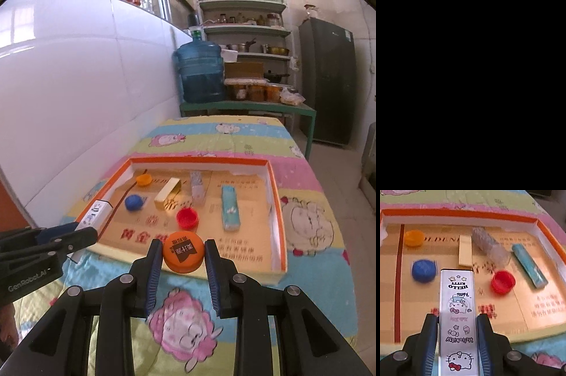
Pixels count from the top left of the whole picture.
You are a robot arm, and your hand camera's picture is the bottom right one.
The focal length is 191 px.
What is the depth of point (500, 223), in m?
0.35
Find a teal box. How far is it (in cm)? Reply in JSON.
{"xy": [529, 265], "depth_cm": 27.3}
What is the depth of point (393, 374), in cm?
6.6
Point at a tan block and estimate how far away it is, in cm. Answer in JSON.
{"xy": [465, 252], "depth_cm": 25.5}
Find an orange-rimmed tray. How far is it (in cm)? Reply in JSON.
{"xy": [460, 215], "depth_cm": 32.4}
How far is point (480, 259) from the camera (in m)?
0.28
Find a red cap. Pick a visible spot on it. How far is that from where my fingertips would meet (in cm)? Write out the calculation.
Where the fingertips would meet: at (457, 319), depth ≈ 13.1 cm
Red cap: at (503, 282), depth ≈ 25.0 cm
Ahead = object depth - fingertip depth = 25.0 - 13.1 = 11.9 cm
Right of the fingertips ≈ 6.1 cm
Down from the fingertips ≈ -1.8 cm
Total distance = √(ahead² + right² + down²) = √(11.9² + 6.1² + (-1.8)²) = 13.5 cm
